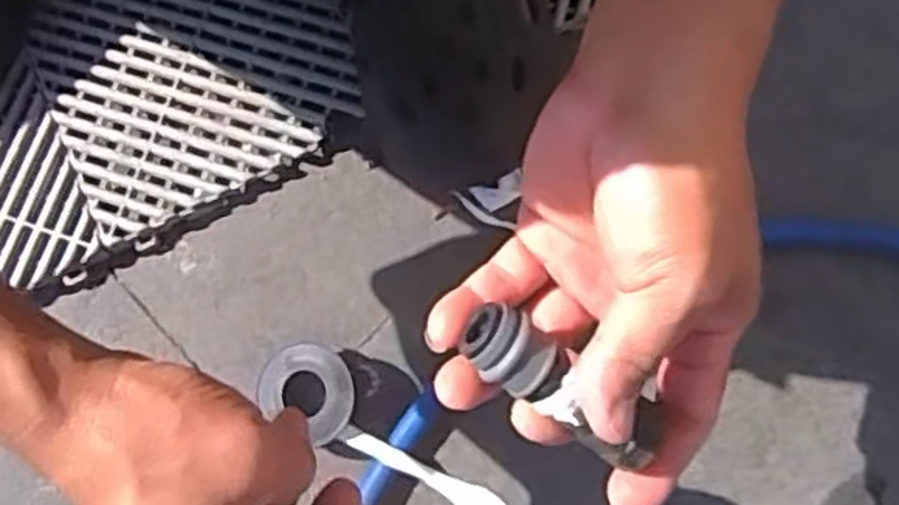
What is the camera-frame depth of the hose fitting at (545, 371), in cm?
31.8
